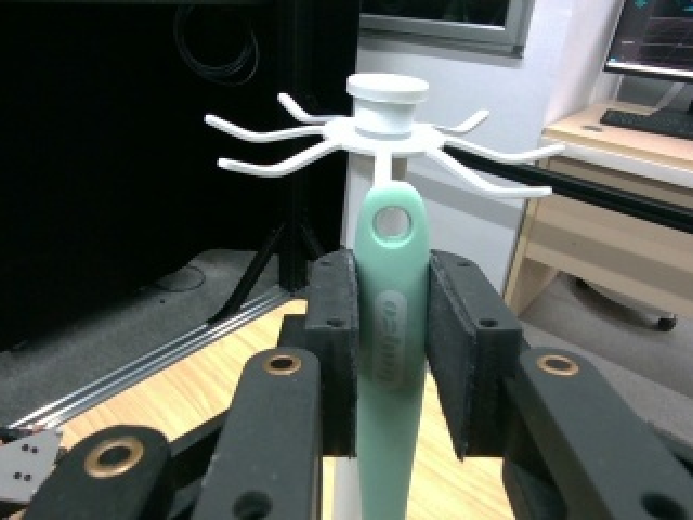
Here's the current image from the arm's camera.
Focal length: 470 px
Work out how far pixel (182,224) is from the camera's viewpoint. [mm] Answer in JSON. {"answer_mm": 1686}
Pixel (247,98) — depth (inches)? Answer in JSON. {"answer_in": 66.2}
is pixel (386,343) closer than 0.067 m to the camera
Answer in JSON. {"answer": false}
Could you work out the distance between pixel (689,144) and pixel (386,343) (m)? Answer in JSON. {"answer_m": 1.507}
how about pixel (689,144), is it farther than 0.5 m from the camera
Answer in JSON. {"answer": true}
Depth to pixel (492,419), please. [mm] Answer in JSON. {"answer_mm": 79}
